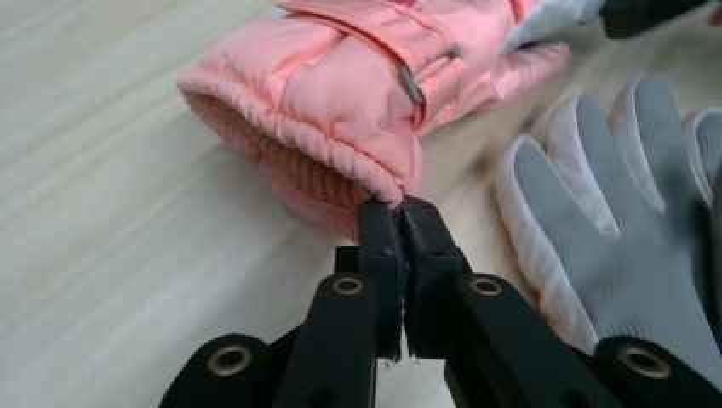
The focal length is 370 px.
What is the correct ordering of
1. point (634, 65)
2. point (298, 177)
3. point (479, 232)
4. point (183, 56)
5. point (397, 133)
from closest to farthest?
point (397, 133)
point (298, 177)
point (479, 232)
point (183, 56)
point (634, 65)

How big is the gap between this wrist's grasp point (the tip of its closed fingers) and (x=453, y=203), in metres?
0.059

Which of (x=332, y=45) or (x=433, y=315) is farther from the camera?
(x=332, y=45)

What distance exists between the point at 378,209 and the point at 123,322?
0.103 metres

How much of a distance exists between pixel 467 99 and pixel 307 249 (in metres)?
0.089

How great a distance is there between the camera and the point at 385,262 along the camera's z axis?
0.077m

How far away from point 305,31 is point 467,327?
0.093 m

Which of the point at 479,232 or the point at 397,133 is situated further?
the point at 479,232

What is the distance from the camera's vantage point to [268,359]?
5.8 cm

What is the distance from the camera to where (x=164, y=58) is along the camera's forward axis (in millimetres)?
179

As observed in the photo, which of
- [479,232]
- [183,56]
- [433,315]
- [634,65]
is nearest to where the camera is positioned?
[433,315]

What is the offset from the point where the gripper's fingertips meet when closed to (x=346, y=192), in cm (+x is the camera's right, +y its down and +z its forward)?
(-1.5, -1.0, 1.1)

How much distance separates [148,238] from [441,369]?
0.121 m

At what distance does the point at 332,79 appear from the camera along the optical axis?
9.8 centimetres

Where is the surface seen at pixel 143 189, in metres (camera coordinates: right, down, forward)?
(-0.088, -0.006, 0.150)

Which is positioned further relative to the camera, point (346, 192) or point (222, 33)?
point (222, 33)

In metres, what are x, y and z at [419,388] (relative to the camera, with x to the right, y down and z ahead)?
(0.021, 0.066, 0.130)

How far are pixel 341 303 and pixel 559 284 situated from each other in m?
0.093

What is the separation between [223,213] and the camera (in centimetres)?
15.0

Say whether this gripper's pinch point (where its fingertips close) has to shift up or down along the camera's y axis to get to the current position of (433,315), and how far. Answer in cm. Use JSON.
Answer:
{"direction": "down", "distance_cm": 1.7}

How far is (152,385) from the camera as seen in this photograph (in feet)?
0.401

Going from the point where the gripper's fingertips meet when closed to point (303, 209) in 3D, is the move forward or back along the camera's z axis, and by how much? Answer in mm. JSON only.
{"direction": "forward", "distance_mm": 33}

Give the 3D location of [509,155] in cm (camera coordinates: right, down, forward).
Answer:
(6.0, -1.9, 14.7)

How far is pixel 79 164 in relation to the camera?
0.152 metres

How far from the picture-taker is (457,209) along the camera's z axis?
16.1 centimetres

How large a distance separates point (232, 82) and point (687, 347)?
16.0 centimetres

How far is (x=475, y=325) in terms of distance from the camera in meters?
0.063
